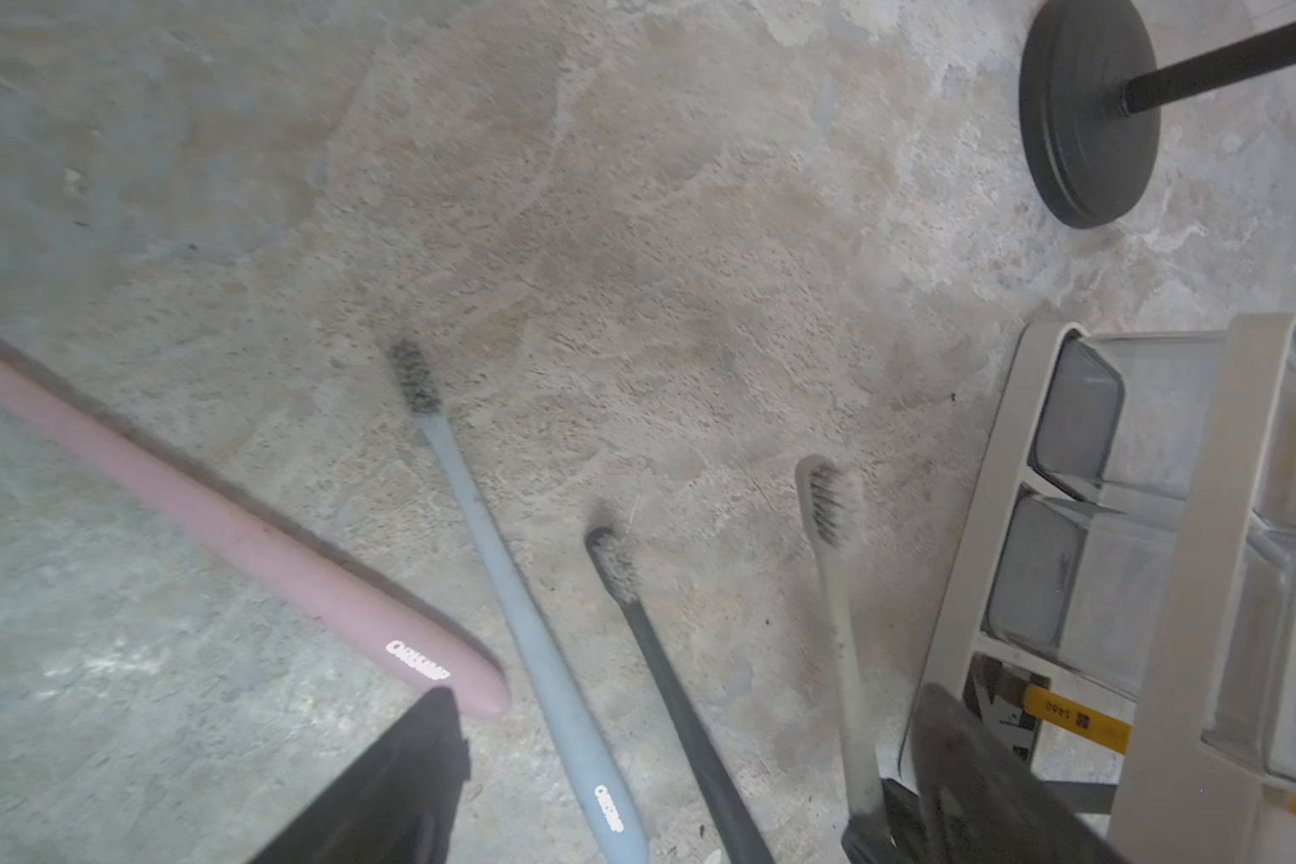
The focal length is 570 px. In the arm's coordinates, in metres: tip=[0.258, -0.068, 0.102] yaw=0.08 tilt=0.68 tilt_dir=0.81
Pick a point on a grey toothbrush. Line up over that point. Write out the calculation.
Grey toothbrush: at (580, 745)
Going straight down, the gripper lands at: (538, 550)
Error right in the image ≈ 0.012 m
Error up in the image ≈ -0.061 m
Image right, in the arm's axes = (cos(yaw), sin(yaw)) = (cos(0.08), sin(0.08)) = (0.997, 0.080)
Image up, in the arm's axes = (-sin(yaw), cos(yaw)) = (-0.080, 0.997)
Move = error right × image right + error up × image up = 0.012 × (0.997, 0.080) + (-0.061) × (-0.080, 0.997) = (0.017, -0.060) m
New position = tip + move = (0.258, -0.068) + (0.017, -0.060) = (0.275, -0.128) m
Length of the move = √(0.017² + (-0.060)²) = 0.062 m
Lined up before the move (within 0.02 m)? 0.062 ≥ 0.02, so no
